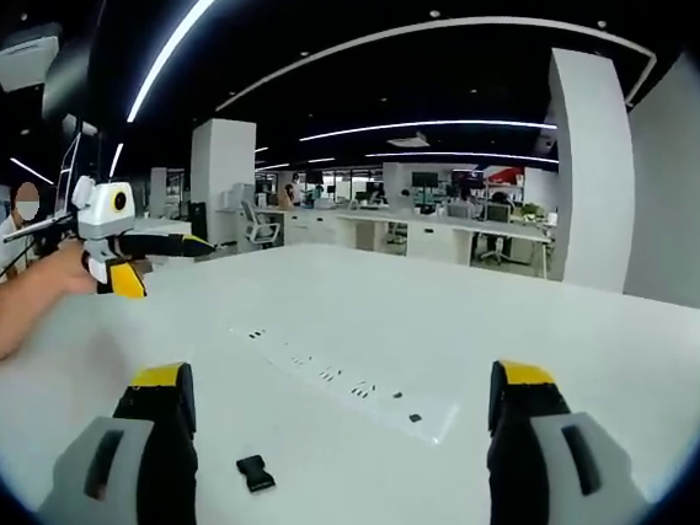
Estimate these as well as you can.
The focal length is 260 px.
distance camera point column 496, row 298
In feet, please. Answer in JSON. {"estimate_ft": 1.5}
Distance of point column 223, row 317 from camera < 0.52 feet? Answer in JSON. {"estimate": false}
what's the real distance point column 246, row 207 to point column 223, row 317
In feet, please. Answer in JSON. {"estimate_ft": 10.7}
